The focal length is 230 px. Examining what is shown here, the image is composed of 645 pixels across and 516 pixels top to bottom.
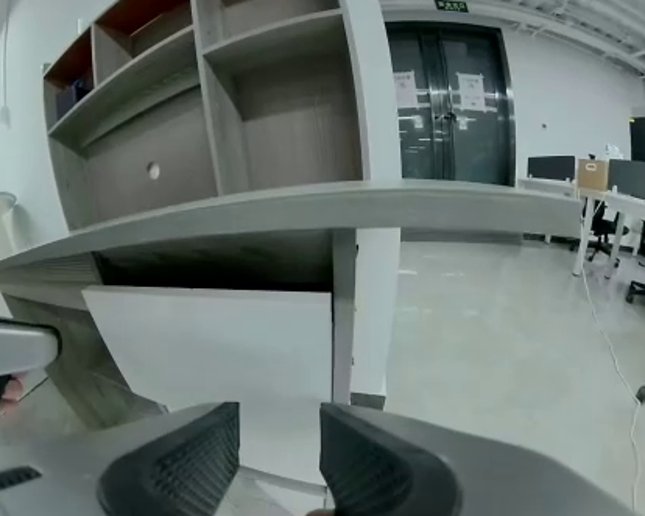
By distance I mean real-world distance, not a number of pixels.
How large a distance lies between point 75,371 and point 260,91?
0.946 meters

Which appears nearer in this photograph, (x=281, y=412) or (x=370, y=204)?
(x=370, y=204)

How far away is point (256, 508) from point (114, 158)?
104.2cm

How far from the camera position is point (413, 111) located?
8.768ft

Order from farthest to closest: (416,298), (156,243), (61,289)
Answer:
1. (416,298)
2. (61,289)
3. (156,243)

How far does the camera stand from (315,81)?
1.414 feet

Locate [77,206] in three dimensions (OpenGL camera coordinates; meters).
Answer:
(-0.759, 0.199, -0.504)

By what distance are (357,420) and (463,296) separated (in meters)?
1.641

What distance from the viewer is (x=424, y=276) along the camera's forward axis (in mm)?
1774

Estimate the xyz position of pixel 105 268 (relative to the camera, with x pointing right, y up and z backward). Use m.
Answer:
(-0.190, -0.004, -0.155)

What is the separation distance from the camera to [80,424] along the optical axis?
0.437 meters

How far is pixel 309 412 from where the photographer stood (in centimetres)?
13.7

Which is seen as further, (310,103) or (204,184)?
(204,184)

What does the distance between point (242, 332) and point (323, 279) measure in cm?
5.9

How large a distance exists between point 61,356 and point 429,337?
1.466 m

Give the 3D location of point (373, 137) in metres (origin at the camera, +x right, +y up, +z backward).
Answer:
(0.098, 0.221, -0.428)

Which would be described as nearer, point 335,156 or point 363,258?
point 335,156

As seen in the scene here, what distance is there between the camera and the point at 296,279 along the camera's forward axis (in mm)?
149

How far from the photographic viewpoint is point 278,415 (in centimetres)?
14.1

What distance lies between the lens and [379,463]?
0.064 meters

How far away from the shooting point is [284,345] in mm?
118

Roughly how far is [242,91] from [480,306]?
1.557 metres

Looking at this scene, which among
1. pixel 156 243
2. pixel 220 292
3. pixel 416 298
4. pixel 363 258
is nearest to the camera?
pixel 220 292
